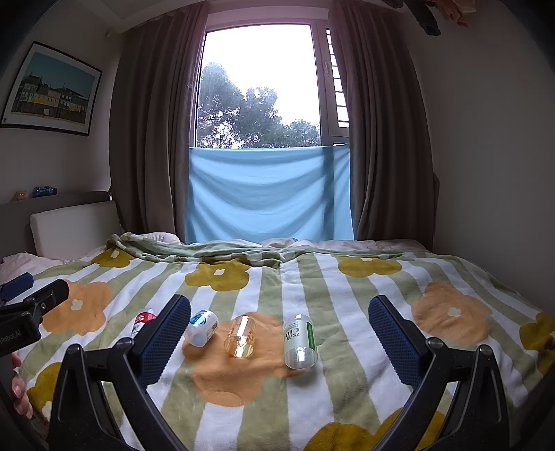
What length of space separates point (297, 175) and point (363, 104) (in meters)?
0.62

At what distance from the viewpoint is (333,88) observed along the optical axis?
115.9 centimetres

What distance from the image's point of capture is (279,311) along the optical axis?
55.2cm

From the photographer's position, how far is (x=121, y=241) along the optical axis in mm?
841

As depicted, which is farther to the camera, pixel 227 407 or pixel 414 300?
pixel 414 300

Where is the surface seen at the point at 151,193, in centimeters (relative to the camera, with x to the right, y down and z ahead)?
(-74.3, -26.1, 108.4)

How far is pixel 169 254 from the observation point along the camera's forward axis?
0.89m

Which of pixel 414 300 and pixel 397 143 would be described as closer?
pixel 414 300

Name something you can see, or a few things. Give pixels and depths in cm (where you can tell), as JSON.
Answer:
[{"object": "red cup", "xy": [142, 321]}, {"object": "amber cup", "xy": [241, 336], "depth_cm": 40.1}, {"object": "blue cup", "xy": [201, 328], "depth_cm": 40.4}, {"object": "green cup", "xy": [300, 342], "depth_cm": 34.4}]

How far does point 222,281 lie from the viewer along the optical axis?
0.72 meters

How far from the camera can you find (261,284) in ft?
2.30

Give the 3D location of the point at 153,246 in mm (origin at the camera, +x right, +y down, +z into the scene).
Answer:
(-580, 39, 880)

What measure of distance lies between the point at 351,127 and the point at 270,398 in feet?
4.28

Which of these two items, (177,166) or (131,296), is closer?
(131,296)

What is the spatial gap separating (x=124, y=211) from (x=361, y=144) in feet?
4.99

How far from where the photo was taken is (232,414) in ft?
0.80

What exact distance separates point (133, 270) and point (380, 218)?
1.30m

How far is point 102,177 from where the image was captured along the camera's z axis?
3.406 feet
